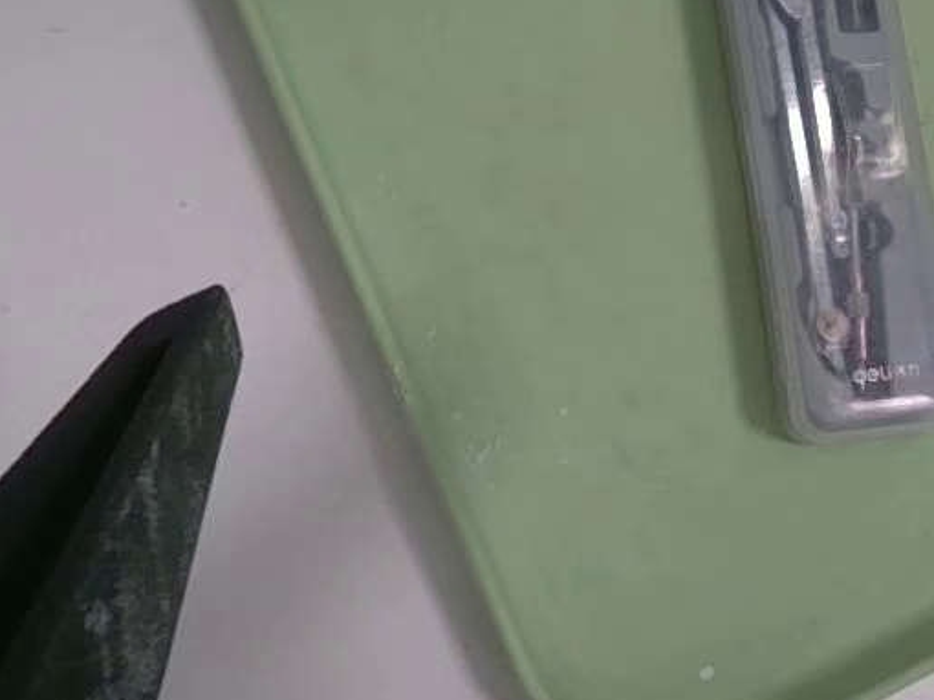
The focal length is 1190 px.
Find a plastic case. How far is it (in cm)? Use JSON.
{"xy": [854, 275], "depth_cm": 23.1}
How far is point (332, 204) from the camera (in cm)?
21.9
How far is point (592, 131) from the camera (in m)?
0.24
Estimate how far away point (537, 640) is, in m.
0.22
